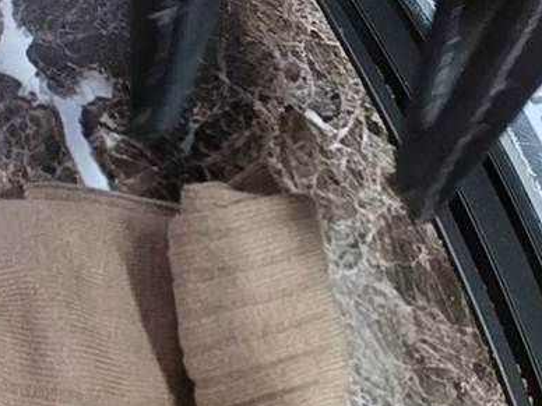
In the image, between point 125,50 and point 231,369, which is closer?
point 231,369

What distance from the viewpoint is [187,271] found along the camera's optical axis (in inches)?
3.49

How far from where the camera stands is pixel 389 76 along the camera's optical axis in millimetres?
173

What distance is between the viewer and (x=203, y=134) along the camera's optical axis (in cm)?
13.0

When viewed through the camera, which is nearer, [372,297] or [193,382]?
[193,382]

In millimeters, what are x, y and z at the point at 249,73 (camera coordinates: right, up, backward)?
(-7, 41, -146)

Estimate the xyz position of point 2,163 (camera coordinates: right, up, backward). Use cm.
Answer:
(-6.6, 1.0, -10.5)

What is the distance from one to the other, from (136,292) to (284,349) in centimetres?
3.3

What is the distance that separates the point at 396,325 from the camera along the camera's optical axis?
0.130 meters

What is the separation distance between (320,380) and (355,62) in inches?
4.78

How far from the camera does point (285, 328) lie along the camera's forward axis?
3.40 inches

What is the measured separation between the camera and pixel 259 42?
0.154 meters

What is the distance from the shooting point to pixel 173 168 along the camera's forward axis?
0.404 ft

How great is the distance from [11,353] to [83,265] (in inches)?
0.92

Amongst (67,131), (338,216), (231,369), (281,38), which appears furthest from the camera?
(281,38)

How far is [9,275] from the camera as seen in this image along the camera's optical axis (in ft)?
0.276

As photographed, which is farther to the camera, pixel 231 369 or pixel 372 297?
pixel 372 297

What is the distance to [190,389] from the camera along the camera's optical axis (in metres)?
0.092

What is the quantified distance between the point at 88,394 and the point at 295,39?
0.425 feet

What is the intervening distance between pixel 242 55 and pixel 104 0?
48mm

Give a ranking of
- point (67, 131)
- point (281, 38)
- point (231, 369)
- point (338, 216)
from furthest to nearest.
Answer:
point (281, 38)
point (338, 216)
point (67, 131)
point (231, 369)

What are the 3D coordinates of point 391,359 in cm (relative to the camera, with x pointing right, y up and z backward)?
(3.3, -4.3, -12.5)

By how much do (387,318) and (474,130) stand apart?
80mm
